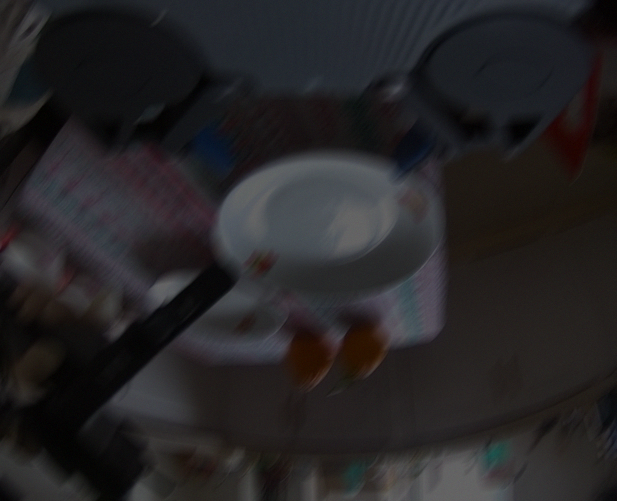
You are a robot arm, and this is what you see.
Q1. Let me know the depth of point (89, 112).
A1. approx. 53mm

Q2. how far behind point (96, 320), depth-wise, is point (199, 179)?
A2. approx. 68mm

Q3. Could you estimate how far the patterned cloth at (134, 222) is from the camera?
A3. approx. 262mm

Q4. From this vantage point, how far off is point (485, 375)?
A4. approx. 796mm

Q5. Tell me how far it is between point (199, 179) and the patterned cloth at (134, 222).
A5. approx. 107mm

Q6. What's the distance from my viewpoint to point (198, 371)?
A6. approx. 1117mm

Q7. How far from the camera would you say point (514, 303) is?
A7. approx. 885mm

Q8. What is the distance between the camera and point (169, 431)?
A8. approx. 836mm

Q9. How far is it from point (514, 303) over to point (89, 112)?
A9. approx. 1209mm

